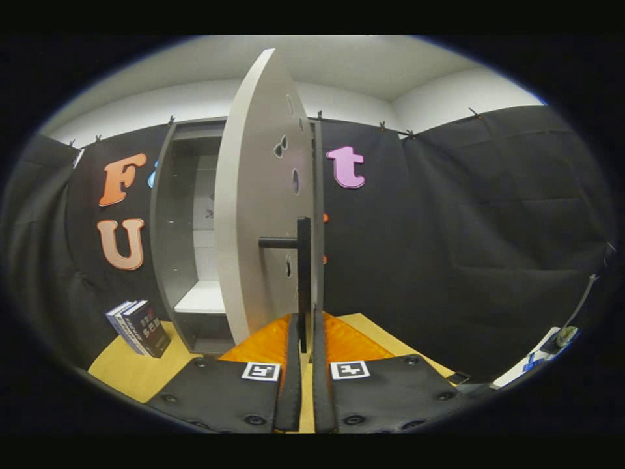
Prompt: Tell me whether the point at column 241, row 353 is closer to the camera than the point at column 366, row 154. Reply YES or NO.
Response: YES

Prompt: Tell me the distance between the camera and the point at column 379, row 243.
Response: 1.139 m

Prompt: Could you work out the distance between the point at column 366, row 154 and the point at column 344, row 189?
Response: 0.301 m

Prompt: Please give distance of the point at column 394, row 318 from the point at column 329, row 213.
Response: 0.854 m

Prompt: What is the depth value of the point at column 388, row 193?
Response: 1.163 m

